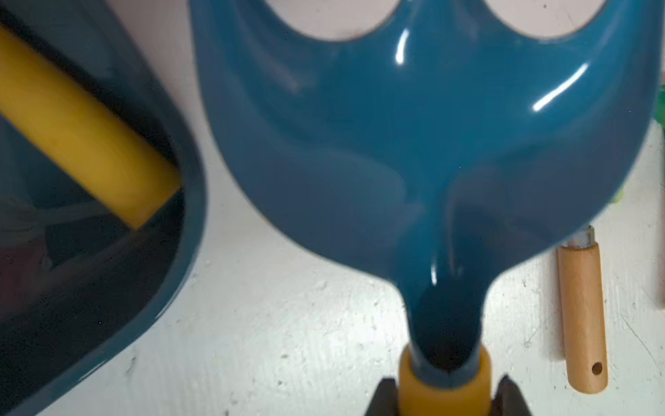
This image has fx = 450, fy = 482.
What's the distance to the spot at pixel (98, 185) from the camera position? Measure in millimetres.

About 190 millimetres.

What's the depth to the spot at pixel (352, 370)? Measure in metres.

Estimated at 0.247 metres.

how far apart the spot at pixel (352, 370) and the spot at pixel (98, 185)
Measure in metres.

Roughly 0.140 metres in a straight line.

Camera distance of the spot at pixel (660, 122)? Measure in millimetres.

238 millimetres.

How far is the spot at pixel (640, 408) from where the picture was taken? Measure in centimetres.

Its depth is about 28.6 centimetres.

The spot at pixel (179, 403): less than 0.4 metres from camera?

yes

